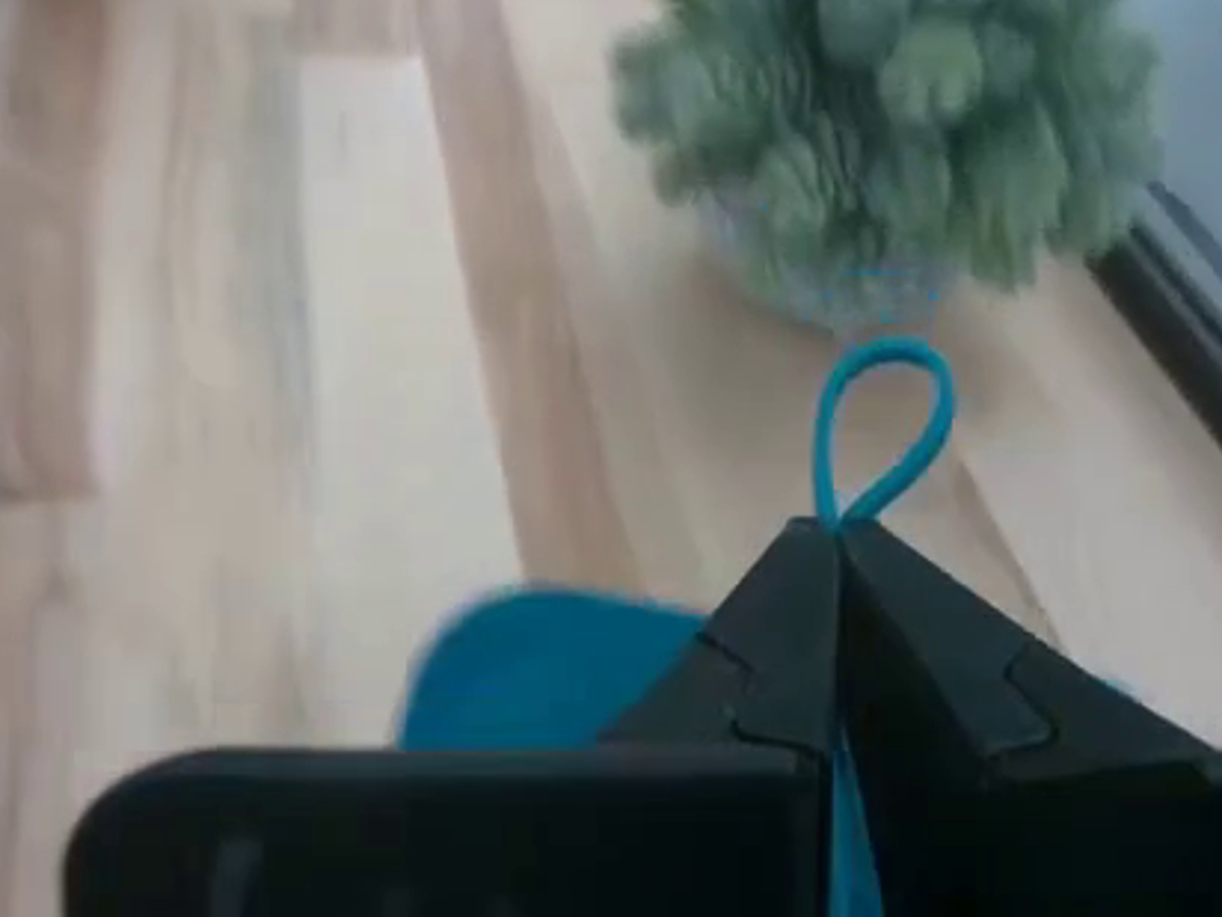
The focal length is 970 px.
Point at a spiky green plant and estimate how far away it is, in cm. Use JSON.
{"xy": [879, 81], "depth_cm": 20.6}
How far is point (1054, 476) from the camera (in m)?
0.291
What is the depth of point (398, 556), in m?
0.227
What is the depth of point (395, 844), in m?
0.036
